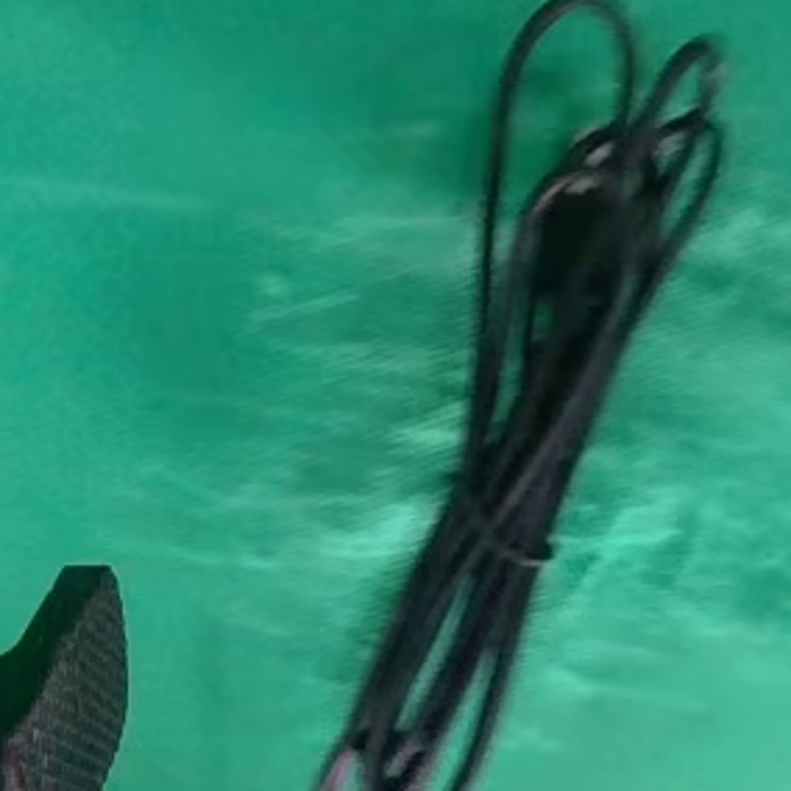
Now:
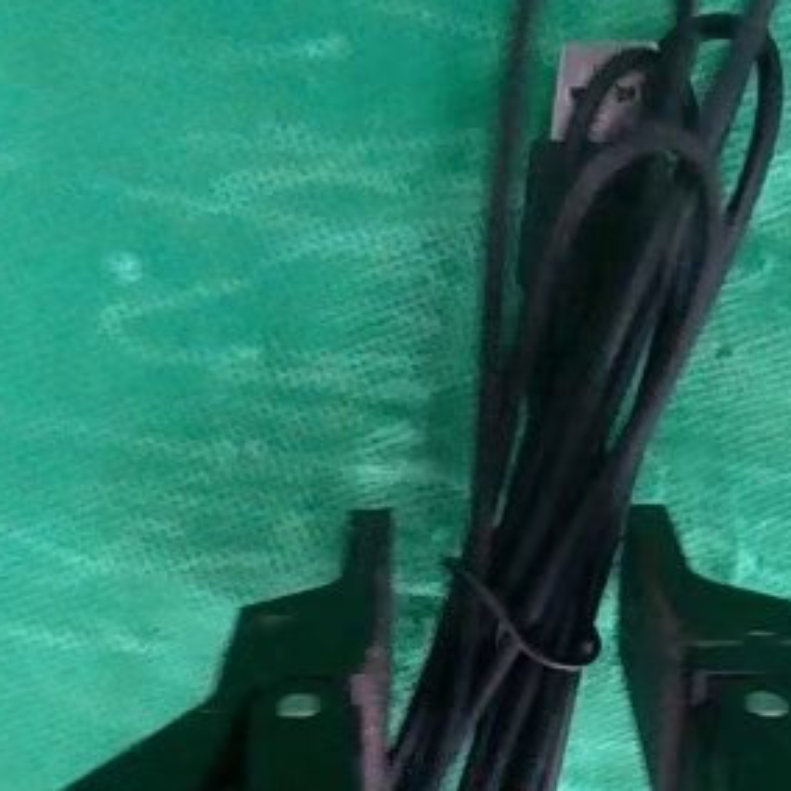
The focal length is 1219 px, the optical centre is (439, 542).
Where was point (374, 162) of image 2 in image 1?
[452, 210]
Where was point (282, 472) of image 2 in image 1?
[374, 435]
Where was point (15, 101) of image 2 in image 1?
[196, 161]
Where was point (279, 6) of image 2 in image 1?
[390, 98]
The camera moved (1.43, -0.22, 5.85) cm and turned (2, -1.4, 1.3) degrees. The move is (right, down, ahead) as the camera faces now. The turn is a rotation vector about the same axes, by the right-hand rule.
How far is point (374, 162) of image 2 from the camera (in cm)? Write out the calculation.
In image 1: (452, 210)
Lens distortion: small
Corrected for the turn = (452, 210) rotated by (-2, 1.4, -1.3) degrees = (475, 255)
Disparity in x = 475 - 374 = 101 px
Pixels from centre = 475 - 439 = 36 px
Depth = (focal length * move right - pixels from centre * move ahead) / disparity = (1219 * 1.43 - 36 * 5.85) / 101 = (1743.17 - 210.6) / 101 = 1532.57 / 101 = 15.2 cm
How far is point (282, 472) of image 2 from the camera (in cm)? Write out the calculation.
In image 1: (374, 435)
Lens distortion: small
Corrected for the turn = (374, 435) rotated by (-2, 1.4, -1.3) degrees = (402, 479)
Disparity in x = 402 - 282 = 120 px
Pixels from centre = 402 - 439 = -37 px
Depth = (focal length * move right - pixels from centre * move ahead) / disparity = (1219 * 1.43 - (-37) * 5.85) / 120 = (1743.17 - (-216.45)) / 120 = 1959.62 / 120 = 16.3 cm
